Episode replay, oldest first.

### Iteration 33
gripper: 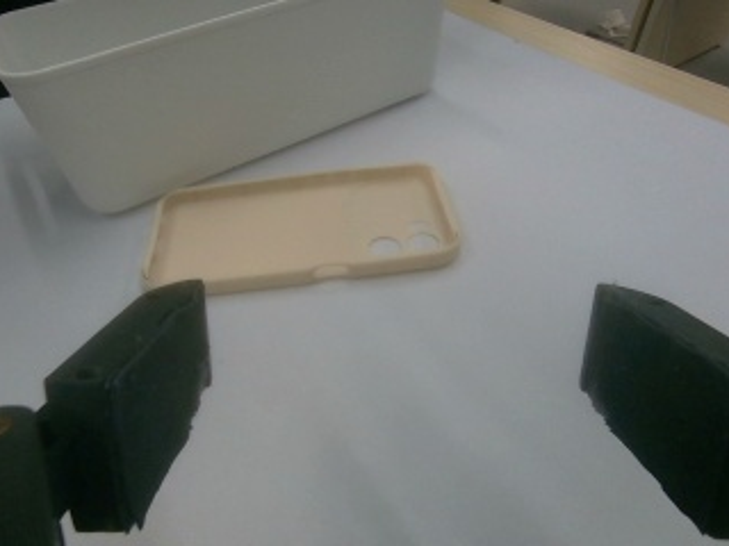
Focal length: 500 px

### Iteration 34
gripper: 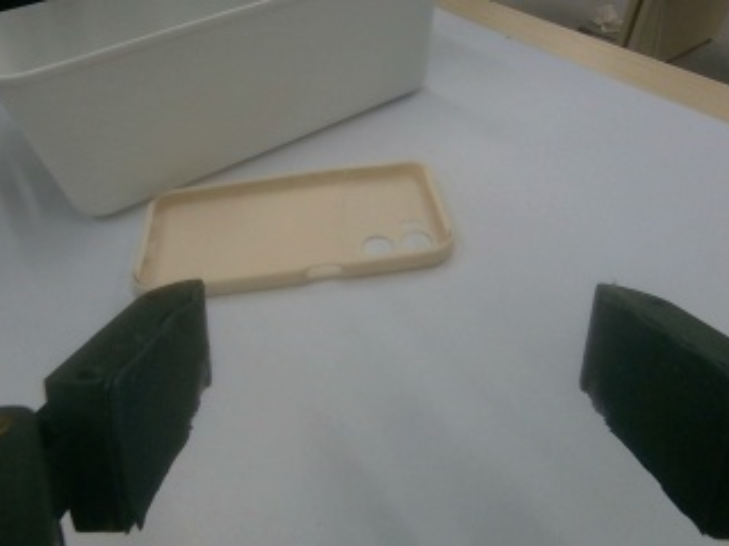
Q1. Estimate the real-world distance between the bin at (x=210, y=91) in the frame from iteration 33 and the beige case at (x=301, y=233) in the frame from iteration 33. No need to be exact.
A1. 0.10m.

